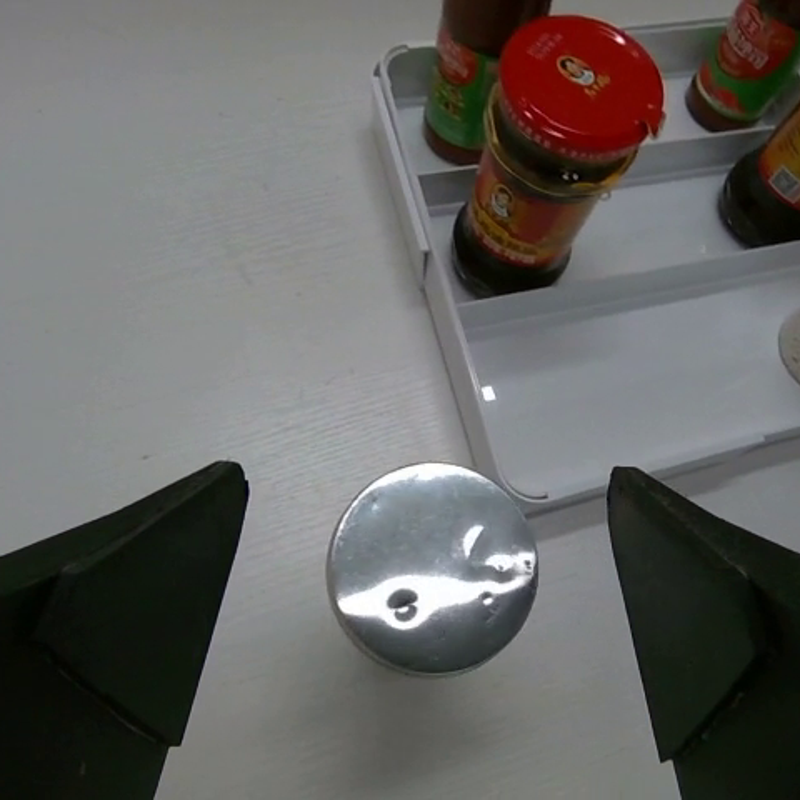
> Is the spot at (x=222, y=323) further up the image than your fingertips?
Yes.
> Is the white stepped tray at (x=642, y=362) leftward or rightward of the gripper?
Should be right.
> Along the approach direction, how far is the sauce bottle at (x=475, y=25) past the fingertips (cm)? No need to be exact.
Looks like 25 centimeters.
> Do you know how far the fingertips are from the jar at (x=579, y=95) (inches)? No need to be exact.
Approximately 7 inches.
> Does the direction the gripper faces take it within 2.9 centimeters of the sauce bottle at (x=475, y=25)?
yes
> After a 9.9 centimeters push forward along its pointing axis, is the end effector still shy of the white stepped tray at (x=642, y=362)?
yes
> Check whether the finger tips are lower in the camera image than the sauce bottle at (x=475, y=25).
Yes.
